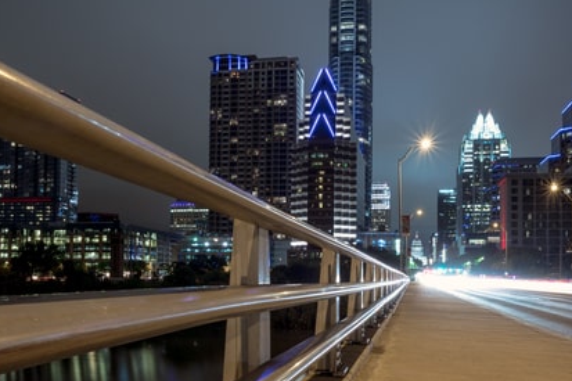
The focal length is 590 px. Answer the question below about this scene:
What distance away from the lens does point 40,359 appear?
39.1 inches

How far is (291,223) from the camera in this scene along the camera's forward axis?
3120 mm

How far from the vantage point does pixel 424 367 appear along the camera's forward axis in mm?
5748

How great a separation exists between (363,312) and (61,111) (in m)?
5.40

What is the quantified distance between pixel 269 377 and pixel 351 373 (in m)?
2.72

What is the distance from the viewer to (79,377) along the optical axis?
59248 millimetres

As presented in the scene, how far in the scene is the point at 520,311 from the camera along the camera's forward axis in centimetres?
1576

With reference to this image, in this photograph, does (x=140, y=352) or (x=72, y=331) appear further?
(x=140, y=352)

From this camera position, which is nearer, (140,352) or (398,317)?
(398,317)

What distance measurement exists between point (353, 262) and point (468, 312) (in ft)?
27.7

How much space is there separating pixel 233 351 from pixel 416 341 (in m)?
5.74

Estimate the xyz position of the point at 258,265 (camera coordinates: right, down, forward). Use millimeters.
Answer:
(-132, 356, 2796)

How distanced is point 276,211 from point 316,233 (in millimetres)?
1122

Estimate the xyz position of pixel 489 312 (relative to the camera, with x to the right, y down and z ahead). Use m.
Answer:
(4.91, 2.95, 14.32)

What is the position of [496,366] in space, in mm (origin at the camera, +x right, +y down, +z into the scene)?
(2105, 1766, 5925)

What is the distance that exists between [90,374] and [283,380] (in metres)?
64.5

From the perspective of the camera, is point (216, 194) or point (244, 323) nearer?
point (216, 194)

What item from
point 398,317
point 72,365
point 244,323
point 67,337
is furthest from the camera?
point 72,365

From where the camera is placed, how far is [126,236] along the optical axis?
10.6m

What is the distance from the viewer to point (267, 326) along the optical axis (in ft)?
9.58

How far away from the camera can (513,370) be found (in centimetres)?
570

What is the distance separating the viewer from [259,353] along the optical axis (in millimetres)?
2732

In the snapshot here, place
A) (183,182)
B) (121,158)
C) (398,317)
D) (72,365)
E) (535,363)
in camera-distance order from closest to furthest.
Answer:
(121,158) → (183,182) → (535,363) → (398,317) → (72,365)
